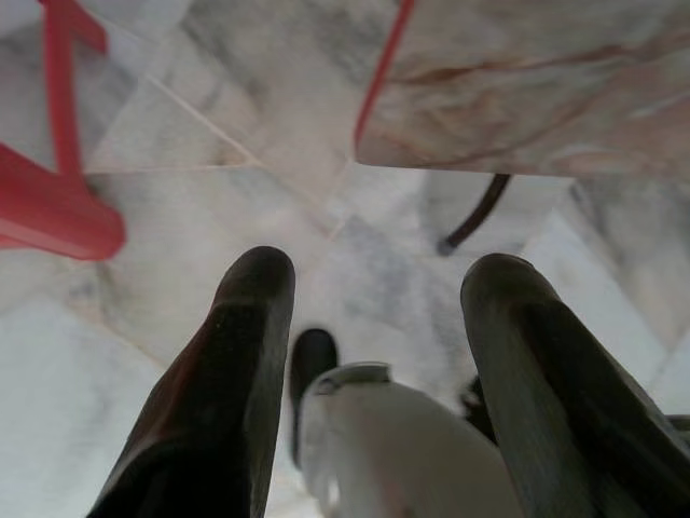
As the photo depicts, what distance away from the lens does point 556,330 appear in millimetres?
70

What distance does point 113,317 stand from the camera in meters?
0.587

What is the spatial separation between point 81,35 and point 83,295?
335mm

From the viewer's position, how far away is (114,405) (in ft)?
1.891

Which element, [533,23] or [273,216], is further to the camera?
[273,216]

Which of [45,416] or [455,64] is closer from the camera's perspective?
[455,64]

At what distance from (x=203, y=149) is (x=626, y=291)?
0.709 metres

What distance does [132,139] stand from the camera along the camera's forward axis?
61.0 centimetres

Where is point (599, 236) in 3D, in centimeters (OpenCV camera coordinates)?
(41.6, -4.0, 72.2)

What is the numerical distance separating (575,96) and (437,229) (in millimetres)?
388

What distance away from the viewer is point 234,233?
0.621 metres

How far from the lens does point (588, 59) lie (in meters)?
0.243

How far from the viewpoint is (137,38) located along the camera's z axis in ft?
2.039

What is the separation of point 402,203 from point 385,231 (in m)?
0.051

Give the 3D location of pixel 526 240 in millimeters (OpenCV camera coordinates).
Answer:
(279, -33, 687)

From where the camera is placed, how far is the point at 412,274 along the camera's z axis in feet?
2.144

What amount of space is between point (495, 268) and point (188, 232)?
1.895 ft

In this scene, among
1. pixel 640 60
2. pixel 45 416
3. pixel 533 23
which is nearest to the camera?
pixel 533 23

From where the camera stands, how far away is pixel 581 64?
0.247 metres

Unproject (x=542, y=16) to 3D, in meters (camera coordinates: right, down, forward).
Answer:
(0.093, -0.118, 0.209)

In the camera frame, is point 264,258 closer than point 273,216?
Yes

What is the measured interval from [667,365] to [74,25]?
993 mm

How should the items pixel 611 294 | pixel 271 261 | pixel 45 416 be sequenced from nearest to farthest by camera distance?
1. pixel 271 261
2. pixel 45 416
3. pixel 611 294
